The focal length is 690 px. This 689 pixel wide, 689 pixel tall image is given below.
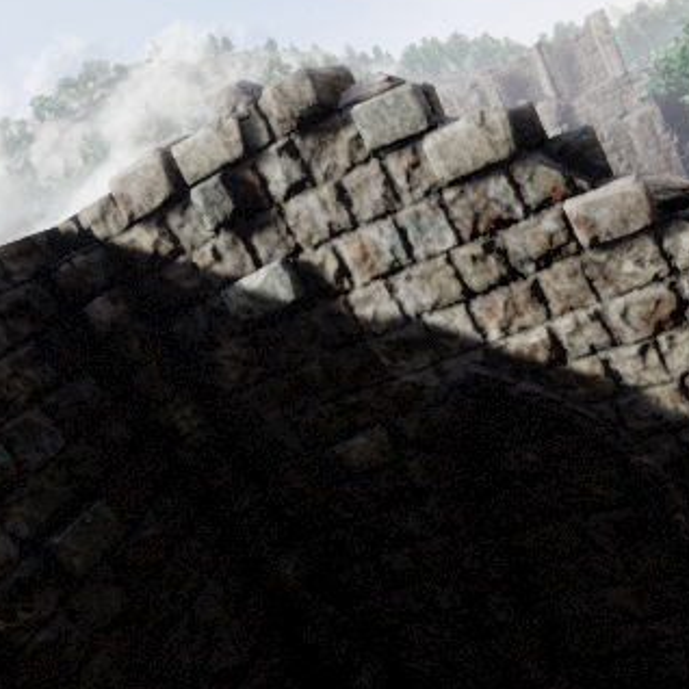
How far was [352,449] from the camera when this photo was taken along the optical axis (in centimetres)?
639

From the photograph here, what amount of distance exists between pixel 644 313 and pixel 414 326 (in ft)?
6.08

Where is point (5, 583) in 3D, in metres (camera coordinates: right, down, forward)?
(-2.15, 1.53, 5.24)

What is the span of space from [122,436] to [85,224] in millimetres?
1865

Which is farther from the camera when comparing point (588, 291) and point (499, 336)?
point (499, 336)

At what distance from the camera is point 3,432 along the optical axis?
5548 mm

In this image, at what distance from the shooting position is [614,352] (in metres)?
5.18

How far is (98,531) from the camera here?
5.83 m

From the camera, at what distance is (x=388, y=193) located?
17.6 ft

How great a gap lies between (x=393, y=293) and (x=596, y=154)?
6.50 ft

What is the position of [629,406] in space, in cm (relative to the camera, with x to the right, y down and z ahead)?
(229, 49, 532)

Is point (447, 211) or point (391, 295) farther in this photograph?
point (391, 295)

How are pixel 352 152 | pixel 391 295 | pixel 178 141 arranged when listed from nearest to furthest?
pixel 352 152
pixel 391 295
pixel 178 141

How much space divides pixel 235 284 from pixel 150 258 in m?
0.84

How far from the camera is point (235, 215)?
5819mm

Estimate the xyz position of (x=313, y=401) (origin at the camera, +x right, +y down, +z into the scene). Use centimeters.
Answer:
(-23, 48, 638)

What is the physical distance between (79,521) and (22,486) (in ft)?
1.57

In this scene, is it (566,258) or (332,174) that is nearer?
(566,258)

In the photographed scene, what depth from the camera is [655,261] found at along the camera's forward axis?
190 inches

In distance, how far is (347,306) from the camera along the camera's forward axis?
589 cm

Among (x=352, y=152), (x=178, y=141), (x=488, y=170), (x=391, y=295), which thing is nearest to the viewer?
(x=488, y=170)

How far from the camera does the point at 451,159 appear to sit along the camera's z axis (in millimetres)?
5011

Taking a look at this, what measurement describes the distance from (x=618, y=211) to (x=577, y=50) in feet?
169
